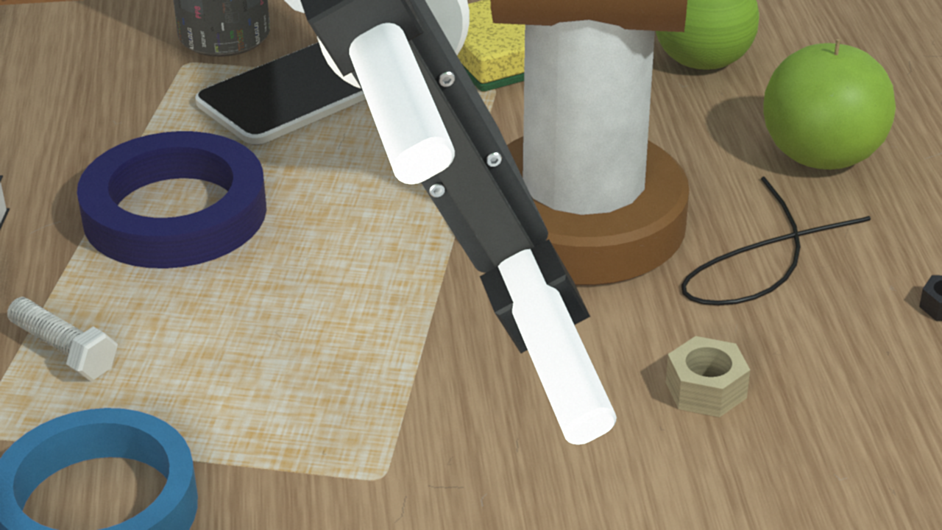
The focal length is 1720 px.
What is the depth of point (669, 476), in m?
0.877
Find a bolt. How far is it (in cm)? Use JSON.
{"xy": [66, 338], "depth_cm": 94.0}
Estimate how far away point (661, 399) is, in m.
0.924
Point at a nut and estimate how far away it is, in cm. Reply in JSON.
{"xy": [707, 389], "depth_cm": 90.3}
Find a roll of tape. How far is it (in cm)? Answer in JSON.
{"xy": [174, 232], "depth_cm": 100.6}
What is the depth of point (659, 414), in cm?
91.4
